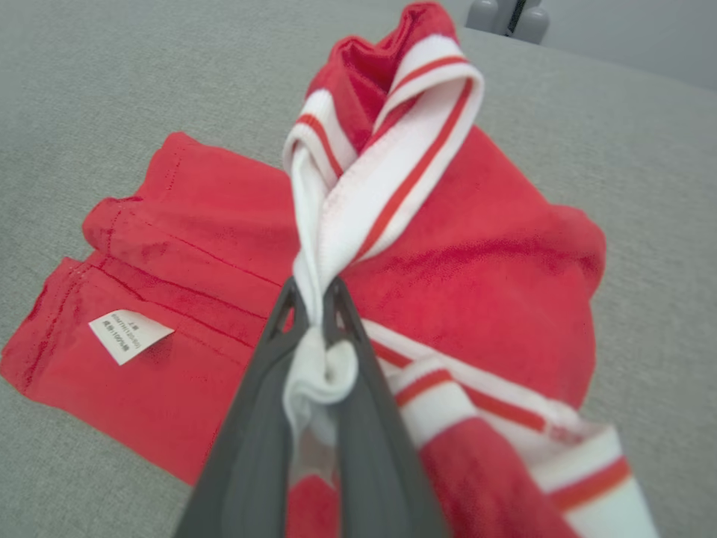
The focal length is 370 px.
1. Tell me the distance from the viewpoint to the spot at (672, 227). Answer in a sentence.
It's about 225 mm away.
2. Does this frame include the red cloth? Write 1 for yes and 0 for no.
1
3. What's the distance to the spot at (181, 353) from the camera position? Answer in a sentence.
It's about 177 mm away.
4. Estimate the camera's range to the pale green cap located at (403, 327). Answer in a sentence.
I can't answer that: there isn't a pale green cap in the photo.
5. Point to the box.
I can't tell, because I don't see any box.
